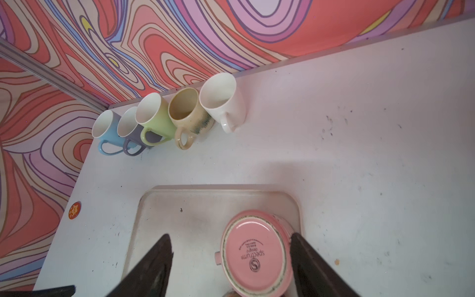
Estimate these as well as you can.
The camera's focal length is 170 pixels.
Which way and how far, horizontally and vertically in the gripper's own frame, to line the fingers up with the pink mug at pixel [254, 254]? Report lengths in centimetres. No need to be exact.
right 3cm, down 10cm

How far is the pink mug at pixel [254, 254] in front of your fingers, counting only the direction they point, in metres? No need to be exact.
0.05m

